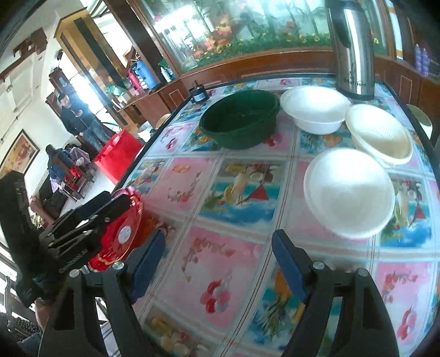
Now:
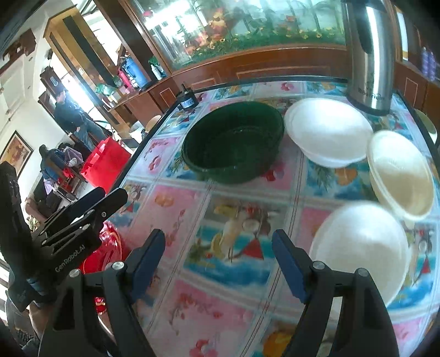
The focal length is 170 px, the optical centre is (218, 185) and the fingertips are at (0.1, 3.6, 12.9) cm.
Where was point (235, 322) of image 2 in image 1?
[246, 257]
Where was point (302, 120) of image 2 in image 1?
[295, 102]
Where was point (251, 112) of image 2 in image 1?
[254, 98]
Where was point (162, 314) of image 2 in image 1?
[175, 262]
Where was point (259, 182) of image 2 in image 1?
[262, 147]
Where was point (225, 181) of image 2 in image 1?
[234, 148]
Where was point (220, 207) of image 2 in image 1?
[230, 166]
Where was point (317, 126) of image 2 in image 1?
[307, 105]
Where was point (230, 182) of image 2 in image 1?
[239, 148]
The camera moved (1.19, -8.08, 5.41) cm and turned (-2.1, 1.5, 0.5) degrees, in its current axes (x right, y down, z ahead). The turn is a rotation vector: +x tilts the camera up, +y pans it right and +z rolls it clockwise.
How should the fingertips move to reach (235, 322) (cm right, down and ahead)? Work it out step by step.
In image 1: (246, 257)
Lens distortion: too large to triangulate
Depth ≈ 15.8 cm
Right of the camera ≈ 2.2 cm
Down from the camera ≈ 16.9 cm
From the fingertips = (right, down, depth) − fingertips = (2.2, 16.9, 15.8) − (0.1, 3.6, 12.9) = (2.1, 13.3, 2.9) cm
Between the fingers? no
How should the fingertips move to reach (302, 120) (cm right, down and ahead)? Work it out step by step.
In image 1: (295, 102)
Lens distortion: too large to triangulate
Depth ≈ 25.0 cm
Right of the camera ≈ 14.5 cm
Down from the camera ≈ -11.1 cm
From the fingertips = (right, down, depth) − fingertips = (14.5, -11.1, 25.0) − (0.1, 3.6, 12.9) = (14.4, -14.7, 12.1) cm
Between the fingers? no
